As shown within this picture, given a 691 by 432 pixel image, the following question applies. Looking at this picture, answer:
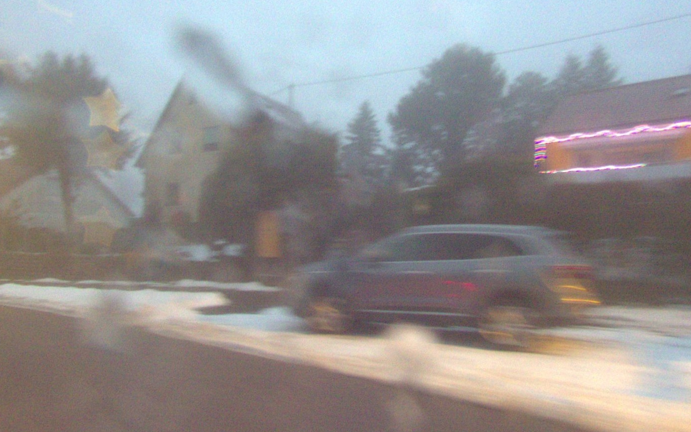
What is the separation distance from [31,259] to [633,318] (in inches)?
758

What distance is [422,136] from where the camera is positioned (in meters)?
40.3

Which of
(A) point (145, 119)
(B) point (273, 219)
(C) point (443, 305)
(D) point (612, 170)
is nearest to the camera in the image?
(A) point (145, 119)

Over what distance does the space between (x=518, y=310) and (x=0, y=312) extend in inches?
426

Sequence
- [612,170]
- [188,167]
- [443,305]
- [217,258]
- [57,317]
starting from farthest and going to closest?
[188,167] → [612,170] → [217,258] → [57,317] → [443,305]

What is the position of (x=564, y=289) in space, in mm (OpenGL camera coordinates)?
(2710, -888, -6207)

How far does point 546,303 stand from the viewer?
248 inches

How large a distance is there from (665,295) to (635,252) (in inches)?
33.7

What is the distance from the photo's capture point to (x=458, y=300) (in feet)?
21.8

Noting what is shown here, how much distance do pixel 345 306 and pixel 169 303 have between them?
3750 mm

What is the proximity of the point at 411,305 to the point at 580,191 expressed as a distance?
15.9 ft

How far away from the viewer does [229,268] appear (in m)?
13.9

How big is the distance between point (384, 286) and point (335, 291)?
0.75 meters

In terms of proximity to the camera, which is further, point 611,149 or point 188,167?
point 188,167

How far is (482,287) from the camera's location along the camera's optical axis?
655 centimetres

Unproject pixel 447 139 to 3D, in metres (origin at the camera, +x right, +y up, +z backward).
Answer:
(7.99, 5.79, -39.45)

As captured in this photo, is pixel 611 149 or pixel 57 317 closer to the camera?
pixel 57 317

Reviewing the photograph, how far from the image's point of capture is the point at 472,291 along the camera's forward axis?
6595mm

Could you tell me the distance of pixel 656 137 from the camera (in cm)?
2193

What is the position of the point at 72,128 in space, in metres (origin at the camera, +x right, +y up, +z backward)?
(-11.19, 3.47, -20.03)

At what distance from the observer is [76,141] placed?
19914mm

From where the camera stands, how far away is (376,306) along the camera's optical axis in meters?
6.99

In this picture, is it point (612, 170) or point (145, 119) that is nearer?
point (145, 119)
